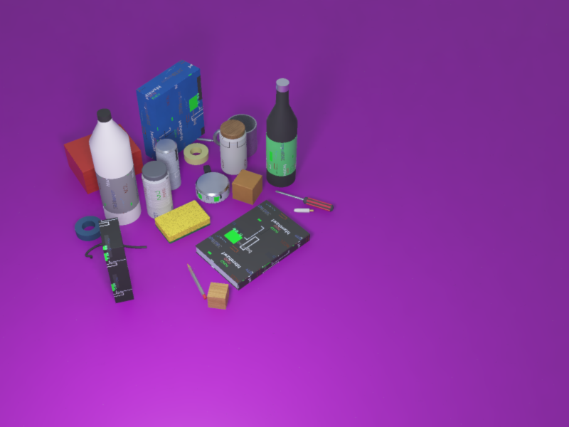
Prompt: How far back from the lens is the bottle seen at (281, 139) in metres?
Response: 1.83 m

Prompt: How far into the scene is the can seen at (170, 160), counting from the camera in metres?
Response: 1.86 m

Prompt: Is the spot at pixel (343, 358) more in the foreground than the screwdriver seen at (312, 202)?
Response: yep

Prompt: please estimate depth for the jar seen at (156, 188)
Use metres.
Response: 1.78 m

Prompt: What depth would a depth sensor at the camera report for the spot at pixel (135, 136) in metres?
Response: 2.07 m

Prompt: Camera-to-spot at pixel (269, 175) range in metres?
Response: 1.94 m

Prompt: Tell me the distance from the viewpoint to the spot at pixel (88, 190). Use metres.
Response: 1.91 m

Prompt: What distance is the spot at pixel (161, 208) from the camera at in metres?
Response: 1.83 m

